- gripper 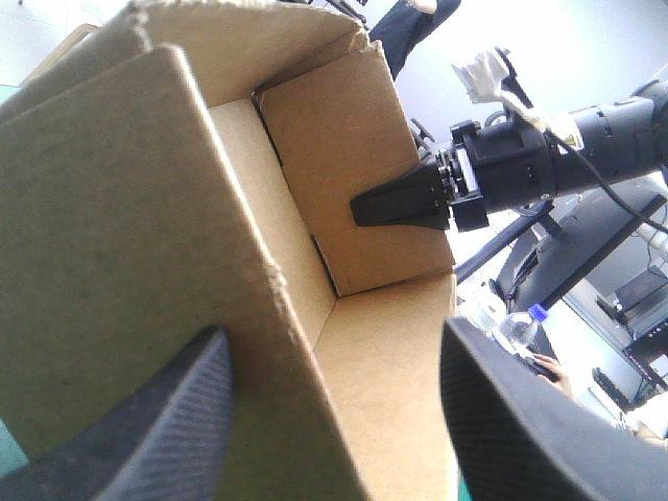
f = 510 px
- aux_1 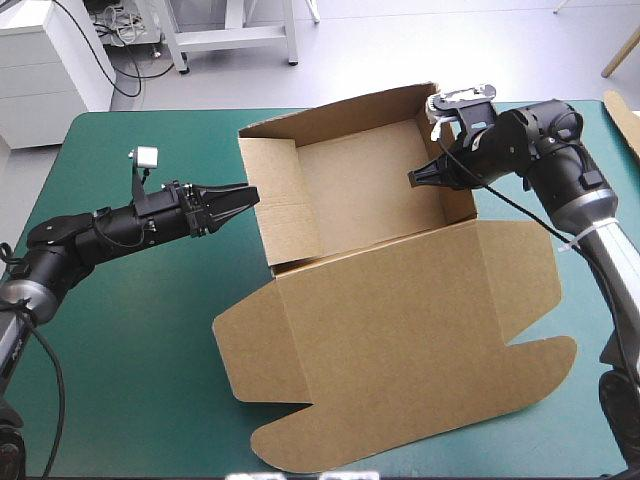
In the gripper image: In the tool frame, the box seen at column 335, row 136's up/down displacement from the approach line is 0.6 centimetres up.
